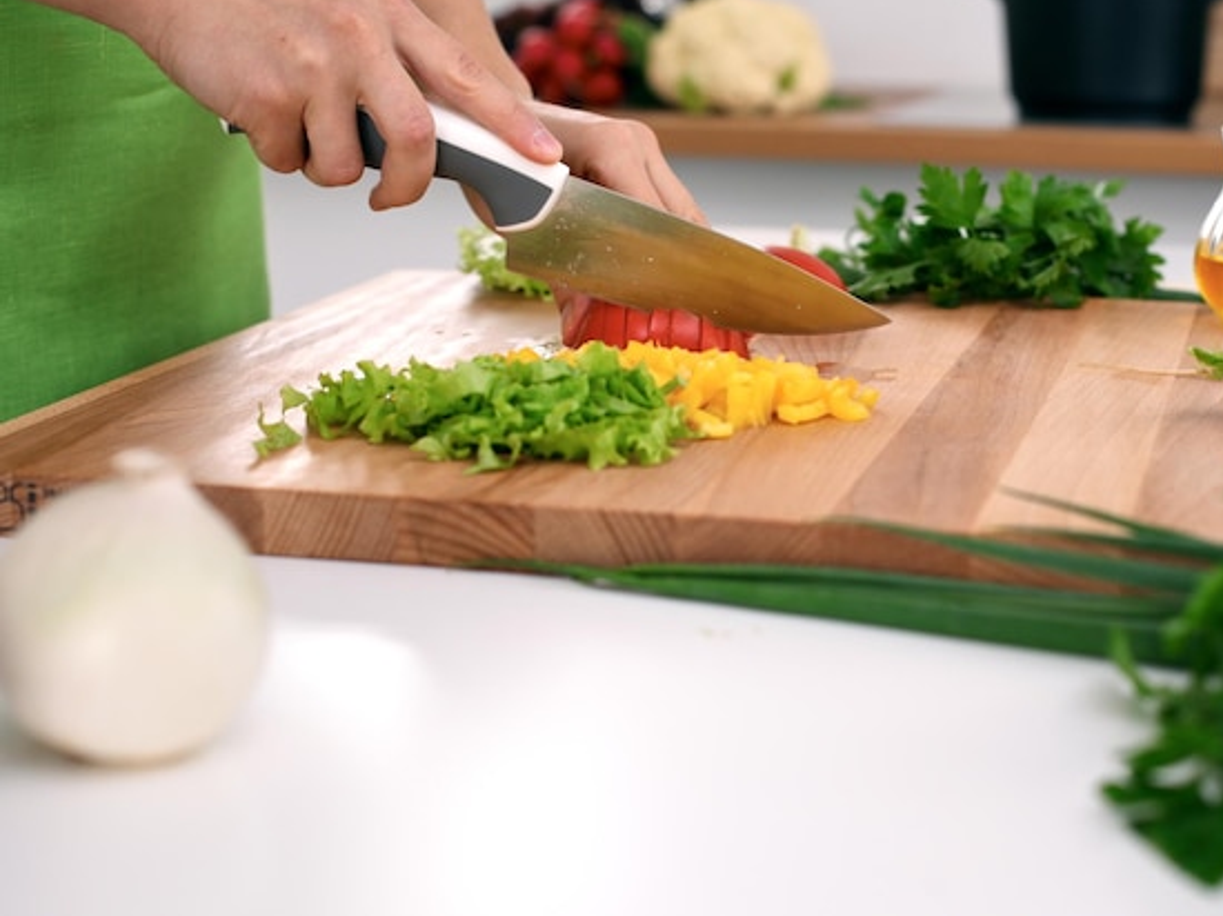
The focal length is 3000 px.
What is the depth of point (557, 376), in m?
1.115
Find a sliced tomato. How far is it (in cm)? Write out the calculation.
Position in the image: (641, 325)
Opposite edges: (561, 314), (748, 341)
Apparent span = √((748 − 561)² + (341 − 314)²) = 189 px
True span ≈ 7.8 cm
Distance from the camera = focal length × true span / apparent span = 3000 × 7.8 / 189 = 123.8 cm
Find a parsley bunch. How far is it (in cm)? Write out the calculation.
Position in the image: (997, 241)
Opposite edges: (823, 250), (1161, 259)
Apparent span = √((1161 − 823)² + (259 − 250)²) = 338 px
True span ≈ 15.9 cm
Distance from the camera = focal length × true span / apparent span = 3000 × 15.9 / 338 = 141.1 cm
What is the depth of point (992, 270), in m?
1.391
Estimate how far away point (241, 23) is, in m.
1.153
